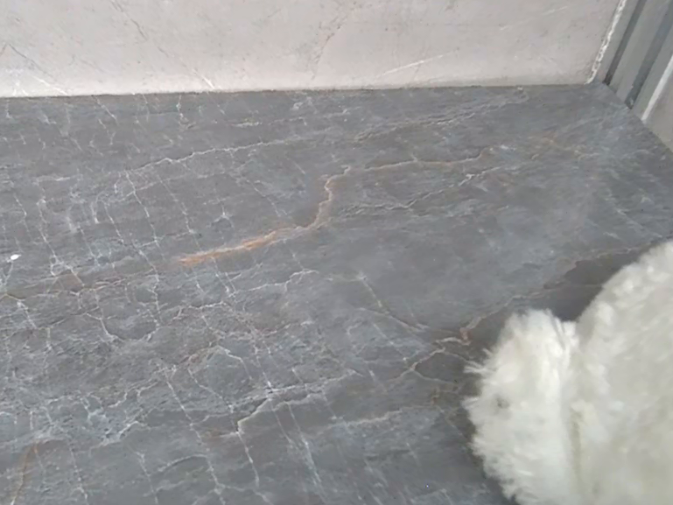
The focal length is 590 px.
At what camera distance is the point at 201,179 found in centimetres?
33.2

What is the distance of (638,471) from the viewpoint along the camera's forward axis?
165 mm

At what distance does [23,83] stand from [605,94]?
407 mm

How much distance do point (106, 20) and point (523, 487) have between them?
0.376m

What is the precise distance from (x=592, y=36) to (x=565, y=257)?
0.241 metres

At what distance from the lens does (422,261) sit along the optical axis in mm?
300

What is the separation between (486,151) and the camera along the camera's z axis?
38.2 cm

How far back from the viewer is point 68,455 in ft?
0.639

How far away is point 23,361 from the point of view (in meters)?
0.222

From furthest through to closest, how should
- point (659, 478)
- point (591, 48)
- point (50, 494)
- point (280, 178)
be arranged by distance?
point (591, 48), point (280, 178), point (50, 494), point (659, 478)

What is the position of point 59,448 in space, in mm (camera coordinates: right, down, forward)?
(-103, 68, 196)

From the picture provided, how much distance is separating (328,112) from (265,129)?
4.6 cm

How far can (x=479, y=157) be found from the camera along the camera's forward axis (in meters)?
0.376

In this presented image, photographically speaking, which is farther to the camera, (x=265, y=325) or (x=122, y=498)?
(x=265, y=325)

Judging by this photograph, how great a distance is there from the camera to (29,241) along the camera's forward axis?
0.277 m

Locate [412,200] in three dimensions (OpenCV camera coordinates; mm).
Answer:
(37, -24, 337)

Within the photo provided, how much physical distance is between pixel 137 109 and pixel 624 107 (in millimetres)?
320

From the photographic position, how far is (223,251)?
28.9cm

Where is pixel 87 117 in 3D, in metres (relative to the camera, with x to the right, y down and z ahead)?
(-0.164, -0.082, 0.369)

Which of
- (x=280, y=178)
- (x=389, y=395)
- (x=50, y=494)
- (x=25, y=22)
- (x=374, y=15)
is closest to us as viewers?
(x=50, y=494)

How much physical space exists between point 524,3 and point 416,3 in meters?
0.078

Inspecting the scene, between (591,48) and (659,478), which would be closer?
(659,478)

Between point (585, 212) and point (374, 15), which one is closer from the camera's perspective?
point (585, 212)
